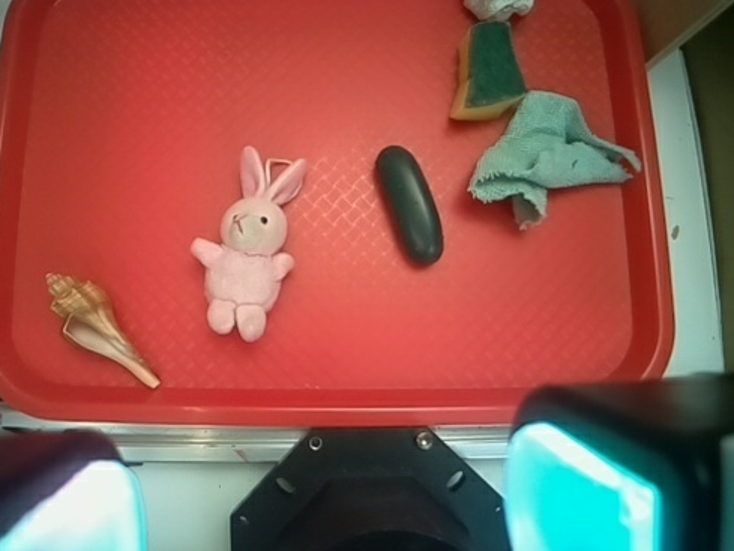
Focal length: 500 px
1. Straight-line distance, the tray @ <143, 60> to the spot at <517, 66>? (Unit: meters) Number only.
0.228
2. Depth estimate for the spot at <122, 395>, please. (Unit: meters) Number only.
0.269
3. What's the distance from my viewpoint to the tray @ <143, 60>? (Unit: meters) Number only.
0.294
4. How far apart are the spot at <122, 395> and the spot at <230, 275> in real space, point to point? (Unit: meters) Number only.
0.093
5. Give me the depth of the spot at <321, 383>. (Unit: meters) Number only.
0.288
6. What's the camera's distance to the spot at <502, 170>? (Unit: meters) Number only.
0.282
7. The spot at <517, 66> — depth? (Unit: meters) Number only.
0.286
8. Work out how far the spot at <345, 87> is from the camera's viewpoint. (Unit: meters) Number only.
0.305
